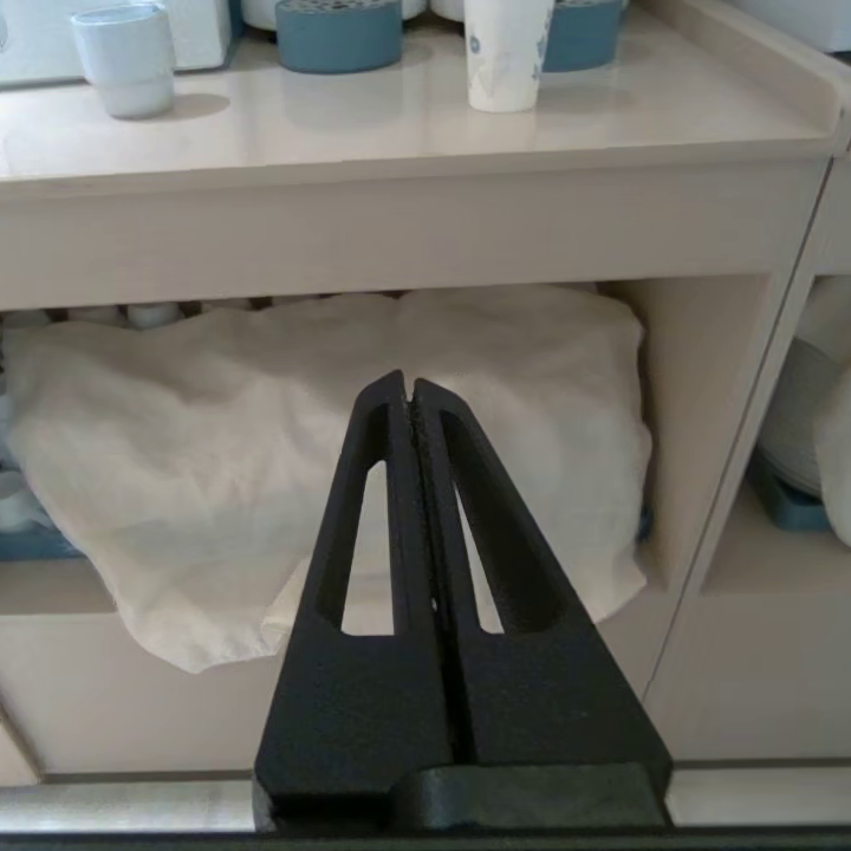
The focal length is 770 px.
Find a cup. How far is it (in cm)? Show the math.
Location: (123, 33)
Endpoints: (86, 71), (173, 51)
Apparent size = sqrt((173 - 86)^2 + (71 - 51)^2) = 89 px
Real size ≈ 7.0 cm
Distance from the camera = focal length * real size / apparent size = 770 * 7.0 / 89 = 60.6 cm
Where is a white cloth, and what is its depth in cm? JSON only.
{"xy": [181, 417], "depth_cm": 83.1}
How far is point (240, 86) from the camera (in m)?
0.681
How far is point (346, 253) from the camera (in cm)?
57.4
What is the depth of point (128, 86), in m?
0.608
